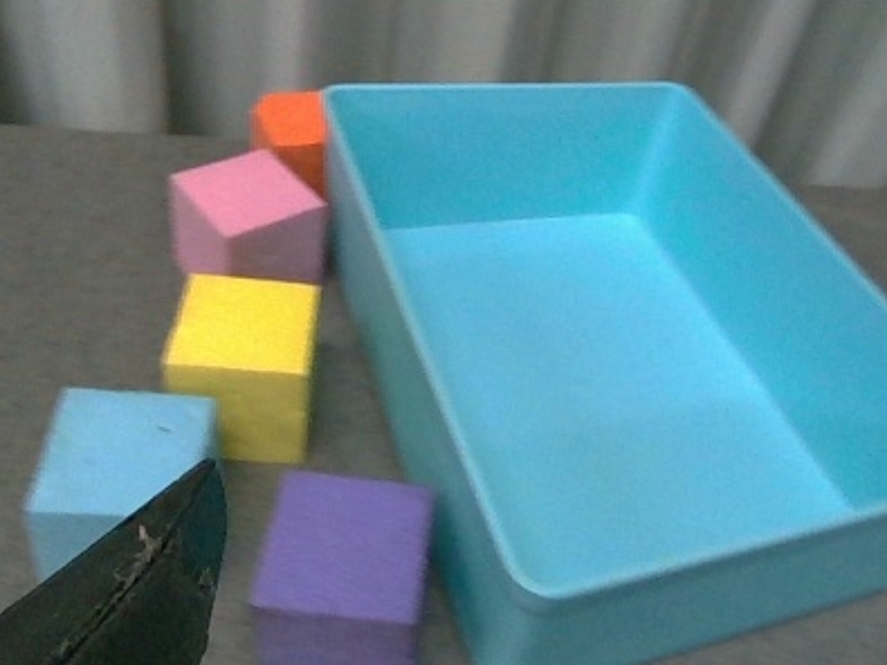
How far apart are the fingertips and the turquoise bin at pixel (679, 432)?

405 mm

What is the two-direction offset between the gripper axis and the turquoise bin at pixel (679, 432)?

87 mm to the right, 246 mm down

